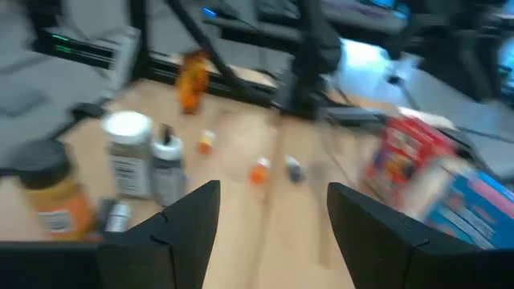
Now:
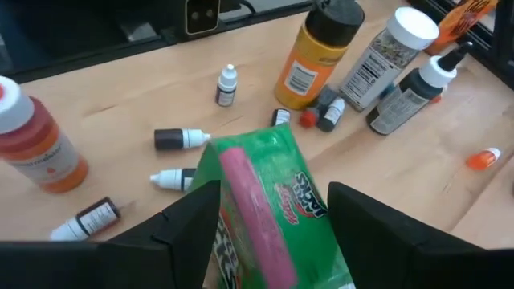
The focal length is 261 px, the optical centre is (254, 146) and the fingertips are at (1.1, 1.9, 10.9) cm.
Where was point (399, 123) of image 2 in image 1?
[177, 192]
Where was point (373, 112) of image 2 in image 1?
[156, 195]
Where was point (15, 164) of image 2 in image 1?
out of view
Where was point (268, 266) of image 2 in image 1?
out of view
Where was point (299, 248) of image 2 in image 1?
out of view
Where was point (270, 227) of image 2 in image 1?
out of view
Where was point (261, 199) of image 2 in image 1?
out of view
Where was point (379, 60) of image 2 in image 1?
[122, 160]
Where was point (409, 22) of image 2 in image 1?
[119, 126]
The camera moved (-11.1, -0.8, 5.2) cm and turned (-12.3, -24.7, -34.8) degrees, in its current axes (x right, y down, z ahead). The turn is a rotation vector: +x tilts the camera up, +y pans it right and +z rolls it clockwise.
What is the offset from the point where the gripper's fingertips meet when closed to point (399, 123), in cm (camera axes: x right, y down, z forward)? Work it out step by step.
In image 1: (177, 192)
Lens distortion: small
Corrected for the turn = (177, 192) rotated by (12.3, 24.7, 34.8) degrees = (290, 120)
Disparity in x = 290 - 399 = -109 px
Pixels from centre = 290 - 254 = 36 px
Depth = (focal length * move right - pixels from centre * move ahead) / disparity = (261 * (-11.1) - 36 * 5.2) / (-109) = (-2897.1 - 187.2) / (-109) = -3084.3 / (-109) = 28.3 cm
Right of the camera = (x - centre x) * depth / focal length = (399 - 254) * 28.3 / 261 = 15.7 cm
Down from the camera = (y - centre y) * depth / focal length = (123 - 146) * 28.3 / 261 = -2.5 cm
From the fingertips = (right, down, depth) - fingertips = (15.7, -2.5, 28.3) - (1.1, 1.9, 10.9) = (14.6, -4.4, 17.4) cm
Would closing now pinch that exact spot? no
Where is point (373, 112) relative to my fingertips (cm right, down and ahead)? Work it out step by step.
In image 1: (156, 195)
Lens distortion: small
Corrected for the turn = (156, 195) rotated by (12.3, 24.7, 34.8) degrees = (273, 112)
Disparity in x = 273 - 373 = -100 px
Pixels from centre = 273 - 254 = 19 px
Depth = (focal length * move right - pixels from centre * move ahead) / disparity = (261 * (-11.1) - 19 * 5.2) / (-100) = (-2897.1 - 98.8) / (-100) = -2995.9 / (-100) = 30.0 cm
Right of the camera = (x - centre x) * depth / focal length = (373 - 254) * 30.0 / 261 = 13.7 cm
Down from the camera = (y - centre y) * depth / focal length = (112 - 146) * 30.0 / 261 = -3.9 cm
From the fingertips = (right, down, depth) - fingertips = (13.7, -3.9, 30.0) - (1.1, 1.9, 10.9) = (12.6, -5.8, 19.1) cm
Would closing now pinch that exact spot? no
